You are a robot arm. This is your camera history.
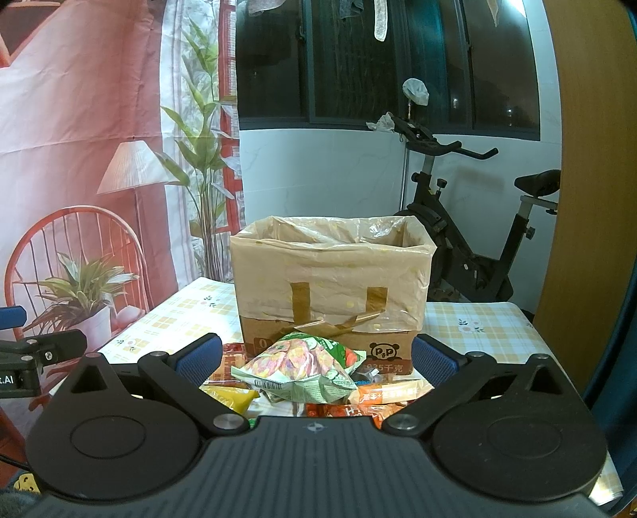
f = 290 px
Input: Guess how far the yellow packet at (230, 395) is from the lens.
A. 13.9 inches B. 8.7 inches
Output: A
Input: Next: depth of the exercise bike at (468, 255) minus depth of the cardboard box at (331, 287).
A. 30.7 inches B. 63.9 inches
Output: A
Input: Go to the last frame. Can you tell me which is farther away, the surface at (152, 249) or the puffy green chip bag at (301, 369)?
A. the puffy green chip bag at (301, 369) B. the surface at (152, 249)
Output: B
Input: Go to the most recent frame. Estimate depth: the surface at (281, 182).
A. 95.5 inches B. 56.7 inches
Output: B
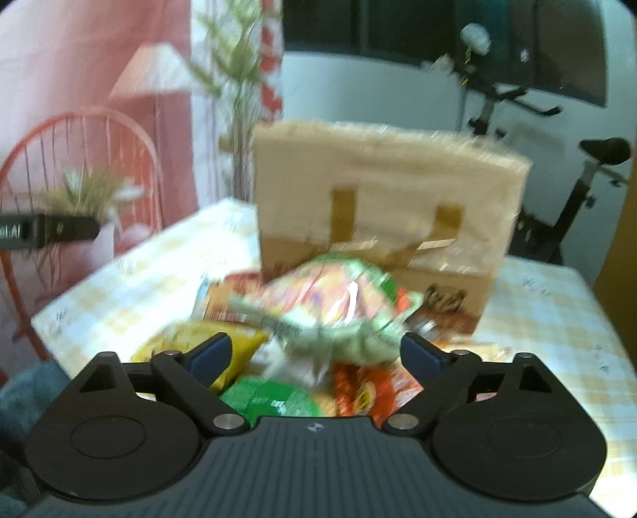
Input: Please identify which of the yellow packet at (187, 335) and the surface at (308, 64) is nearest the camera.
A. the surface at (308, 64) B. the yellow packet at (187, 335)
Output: B
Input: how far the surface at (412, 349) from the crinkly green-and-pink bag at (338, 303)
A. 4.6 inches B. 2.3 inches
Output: A
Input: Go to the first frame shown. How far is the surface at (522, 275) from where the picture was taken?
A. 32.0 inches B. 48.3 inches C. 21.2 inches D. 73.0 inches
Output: B
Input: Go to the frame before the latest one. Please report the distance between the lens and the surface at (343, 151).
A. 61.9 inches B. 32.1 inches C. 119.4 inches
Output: A
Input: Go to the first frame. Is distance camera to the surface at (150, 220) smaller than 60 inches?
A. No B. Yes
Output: B
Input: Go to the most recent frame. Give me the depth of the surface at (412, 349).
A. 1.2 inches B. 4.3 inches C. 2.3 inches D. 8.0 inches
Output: B
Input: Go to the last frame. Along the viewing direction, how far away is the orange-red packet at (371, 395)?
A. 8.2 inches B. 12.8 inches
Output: A
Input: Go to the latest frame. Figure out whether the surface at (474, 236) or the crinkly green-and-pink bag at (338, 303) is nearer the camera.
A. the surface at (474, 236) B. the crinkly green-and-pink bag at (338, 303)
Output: B
